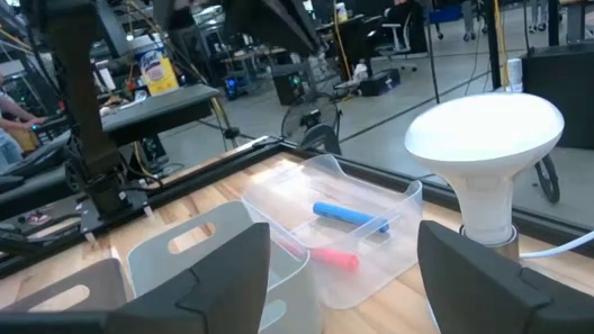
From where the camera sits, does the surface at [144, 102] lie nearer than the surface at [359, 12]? yes
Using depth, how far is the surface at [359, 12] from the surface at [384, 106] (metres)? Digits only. 1.19
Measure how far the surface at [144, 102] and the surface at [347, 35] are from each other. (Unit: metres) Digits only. 3.25
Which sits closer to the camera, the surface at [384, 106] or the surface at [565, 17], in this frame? surface at [565, 17]
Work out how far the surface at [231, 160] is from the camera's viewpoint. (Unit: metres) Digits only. 0.85
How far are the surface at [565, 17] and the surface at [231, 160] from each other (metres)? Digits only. 2.59
